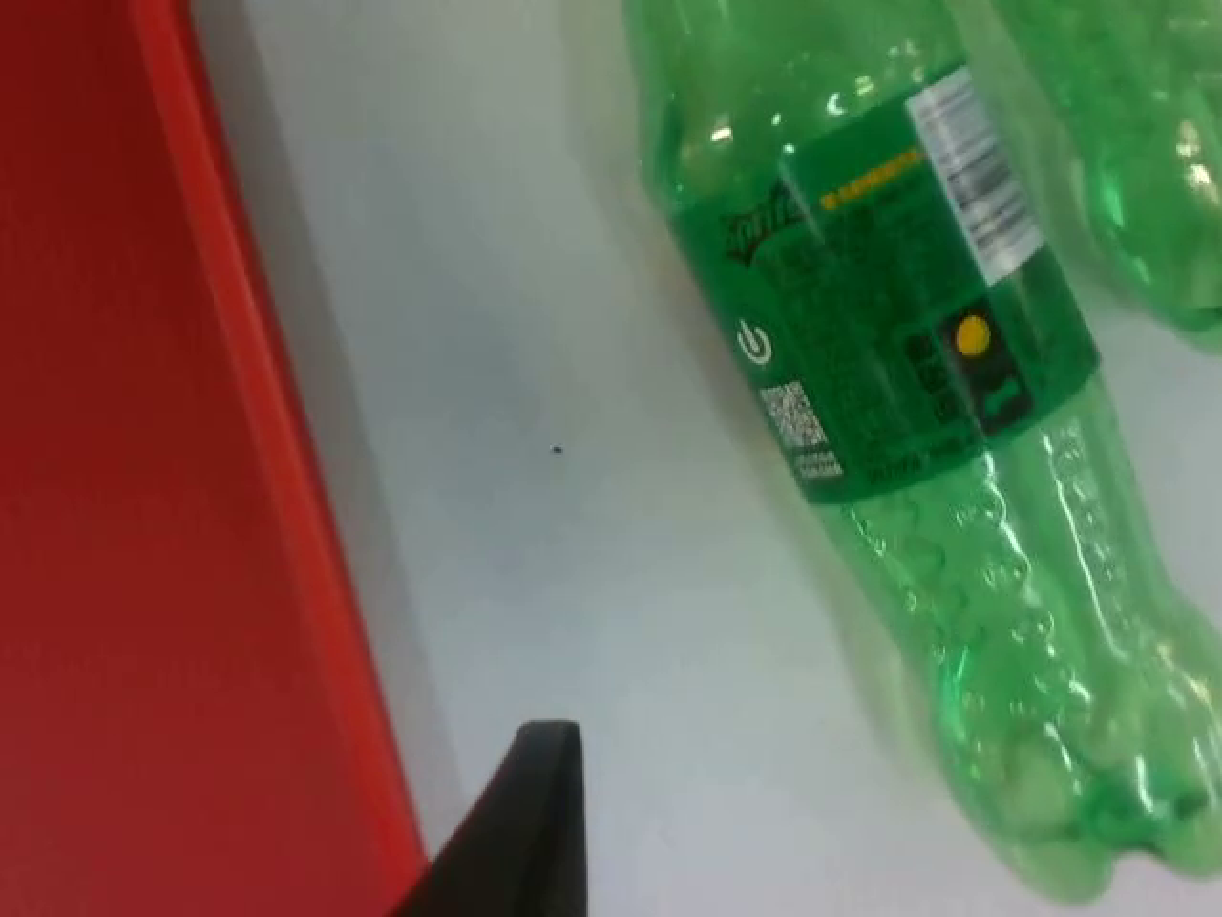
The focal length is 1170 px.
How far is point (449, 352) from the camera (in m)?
0.233
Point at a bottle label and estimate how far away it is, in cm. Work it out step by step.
Position in the image: (884, 285)
Opposite edges: (816, 141), (973, 456)
Size in pixels = sqrt((973 - 816)^2 + (456 - 141)^2) = 352 px
True size: about 5.7 cm
Depth = focal length * true size / size in pixels = 1170 * 5.7 / 352 = 18.9 cm
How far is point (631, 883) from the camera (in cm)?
25.0
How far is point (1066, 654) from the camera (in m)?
0.206
